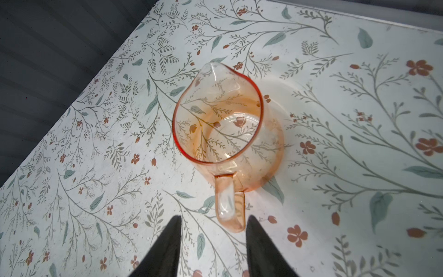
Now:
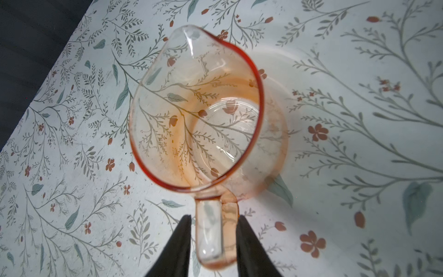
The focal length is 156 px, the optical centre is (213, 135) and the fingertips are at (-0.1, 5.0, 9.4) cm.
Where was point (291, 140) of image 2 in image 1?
[285, 151]
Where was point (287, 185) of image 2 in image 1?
[280, 187]
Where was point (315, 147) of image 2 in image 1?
[305, 159]
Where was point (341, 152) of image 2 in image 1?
[324, 164]
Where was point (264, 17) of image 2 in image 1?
[272, 55]
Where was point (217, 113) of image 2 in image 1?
[229, 125]
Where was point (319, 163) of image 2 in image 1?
[307, 171]
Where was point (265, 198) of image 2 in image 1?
[261, 196]
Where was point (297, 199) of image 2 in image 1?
[287, 199]
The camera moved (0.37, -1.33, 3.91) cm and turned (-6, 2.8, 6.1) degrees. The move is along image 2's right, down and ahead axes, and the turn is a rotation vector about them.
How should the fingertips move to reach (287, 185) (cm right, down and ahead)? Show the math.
Match in image 1: (280, 187)
Lens distortion: small
Without the rotation = (280, 187) rotated by (6, -2.8, -6.1) degrees = (274, 162)
Parallax in y = 162 − 185 = -23 px
Pixels from centre = 162 − 135 = 27 px
Depth = (focal length × move down − pixels from centre × move ahead) ÷ parallax = (156 × (-1.33) − 27 × 3.91) ÷ (-23) = (-207.48 − 105.57) ÷ (-23) = -313.05 ÷ (-23) = 13.6 cm
Right of the camera ≈ 6.5 cm
Down from the camera ≈ 4.2 cm
From the fingertips = (right, down, depth) − fingertips = (6.5, 4.2, 13.6) − (-0.1, 5.0, 9.4) = (6.6, -0.8, 4.2) cm
Between the fingers? no
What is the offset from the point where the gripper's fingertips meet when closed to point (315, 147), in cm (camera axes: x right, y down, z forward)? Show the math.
Match in image 1: (305, 159)
Lens distortion: small
Without the rotation = (305, 159) rotated by (6, -2.8, -6.1) degrees = (295, 133)
Parallax in x = 295 − 315 = -20 px
Pixels from centre = 295 − 213 = 82 px
Depth = (focal length × move right − pixels from centre × move ahead) ÷ parallax = (156 × 0.37 − 82 × 3.91) ÷ (-20) = (57.72 − 320.62) ÷ (-20) = -262.9 ÷ (-20) = 13.1 cm
Right of the camera = (x − centre x) × depth ÷ focal length = (315 − 213) × 13.1 ÷ 156 = 8.6 cm
Down from the camera = (y − centre y) × depth ÷ focal length = (147 − 135) × 13.1 ÷ 156 = 1.0 cm
From the fingertips = (right, down, depth) − fingertips = (8.6, 1.0, 13.1) − (-0.1, 5.0, 9.4) = (8.7, -4.0, 3.7) cm
Between the fingers? no
